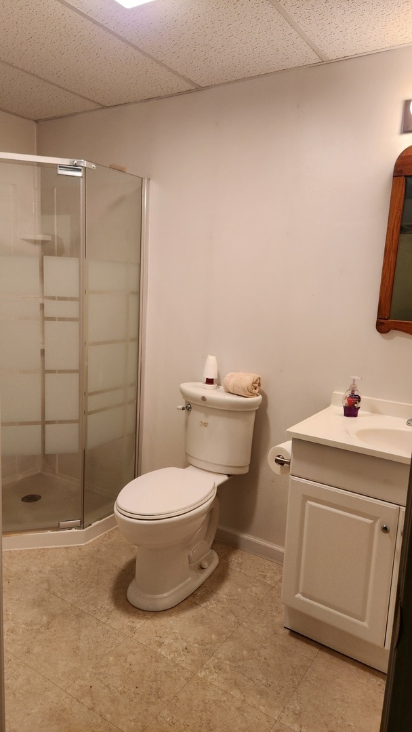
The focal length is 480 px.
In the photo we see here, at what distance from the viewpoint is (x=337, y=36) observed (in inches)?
68.9

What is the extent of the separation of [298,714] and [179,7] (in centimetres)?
232

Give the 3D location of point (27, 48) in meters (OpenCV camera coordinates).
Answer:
(-0.74, -1.31, 1.99)

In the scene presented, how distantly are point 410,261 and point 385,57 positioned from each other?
2.55 ft

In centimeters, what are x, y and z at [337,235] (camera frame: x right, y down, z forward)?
(55, -55, 202)

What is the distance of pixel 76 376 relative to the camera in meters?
2.42

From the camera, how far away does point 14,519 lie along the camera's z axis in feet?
7.94

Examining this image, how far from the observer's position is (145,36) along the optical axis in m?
1.83

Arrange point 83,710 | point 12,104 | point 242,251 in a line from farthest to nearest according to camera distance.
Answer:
point 12,104 → point 242,251 → point 83,710

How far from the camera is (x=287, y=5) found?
158 centimetres

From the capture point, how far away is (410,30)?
5.52ft

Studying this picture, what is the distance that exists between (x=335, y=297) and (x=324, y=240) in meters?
0.24

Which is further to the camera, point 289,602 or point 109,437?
point 109,437

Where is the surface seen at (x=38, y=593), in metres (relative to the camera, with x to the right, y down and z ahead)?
(-0.70, 0.95, 2.03)

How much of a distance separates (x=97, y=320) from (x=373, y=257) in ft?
4.41

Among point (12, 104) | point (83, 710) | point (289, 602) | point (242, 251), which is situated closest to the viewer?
point (83, 710)

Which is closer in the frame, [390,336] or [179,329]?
[390,336]

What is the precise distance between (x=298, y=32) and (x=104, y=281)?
1353mm

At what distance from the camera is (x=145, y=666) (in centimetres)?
166

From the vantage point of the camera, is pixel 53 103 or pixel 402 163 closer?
pixel 402 163

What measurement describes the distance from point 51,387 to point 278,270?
1.27 meters

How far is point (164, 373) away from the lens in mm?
2662

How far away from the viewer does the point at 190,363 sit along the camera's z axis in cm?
255
